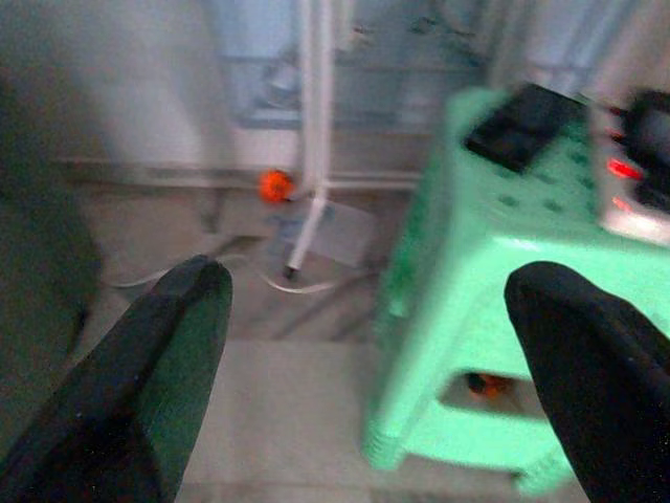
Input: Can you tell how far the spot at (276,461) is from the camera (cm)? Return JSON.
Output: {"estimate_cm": 80.0}
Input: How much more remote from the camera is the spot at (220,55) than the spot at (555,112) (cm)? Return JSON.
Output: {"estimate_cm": 43.2}
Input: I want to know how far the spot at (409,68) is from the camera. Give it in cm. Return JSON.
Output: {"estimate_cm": 86.9}
